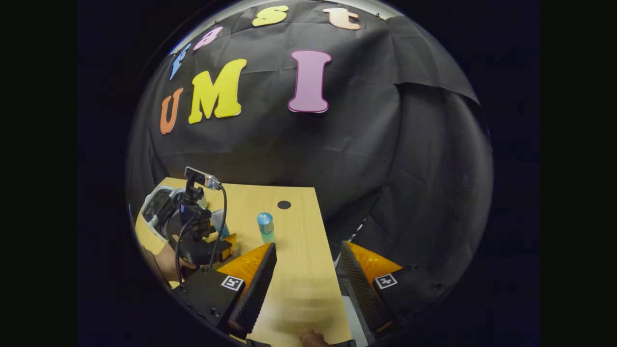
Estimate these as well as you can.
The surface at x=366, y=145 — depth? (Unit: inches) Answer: ~26.8in
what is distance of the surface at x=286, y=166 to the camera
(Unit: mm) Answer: ~693mm
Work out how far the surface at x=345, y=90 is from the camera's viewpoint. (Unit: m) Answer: ~0.552m
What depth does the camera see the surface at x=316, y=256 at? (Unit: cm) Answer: ~38.1cm
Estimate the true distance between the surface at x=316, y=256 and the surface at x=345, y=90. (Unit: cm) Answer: ~72.1cm
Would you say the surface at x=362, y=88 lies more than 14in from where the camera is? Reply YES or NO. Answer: YES
